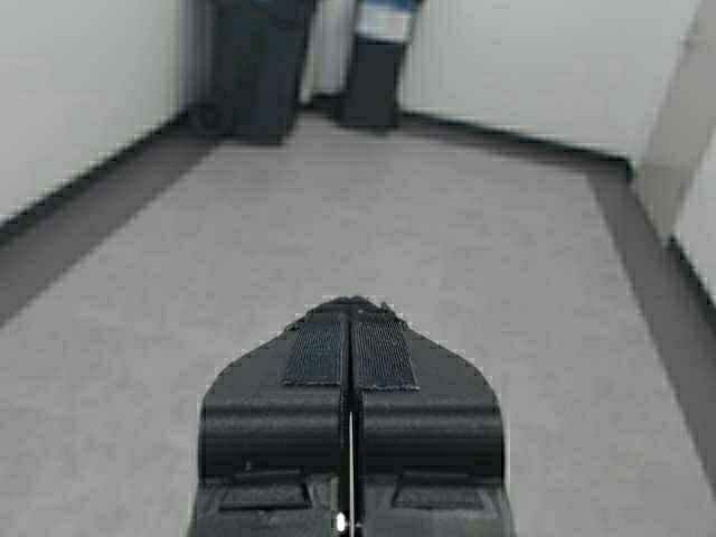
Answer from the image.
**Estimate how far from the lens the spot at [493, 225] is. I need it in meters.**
It's roughly 2.267 meters from the lens.

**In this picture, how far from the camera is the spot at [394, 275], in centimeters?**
Estimated at 184.1 centimeters.

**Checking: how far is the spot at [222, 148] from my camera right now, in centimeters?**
The camera is 244.9 centimeters from the spot at [222, 148].

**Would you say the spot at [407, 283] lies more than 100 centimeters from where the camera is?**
yes

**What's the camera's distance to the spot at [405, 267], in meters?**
Looks like 1.892 meters.

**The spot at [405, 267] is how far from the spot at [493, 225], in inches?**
Approximately 19.5 inches.

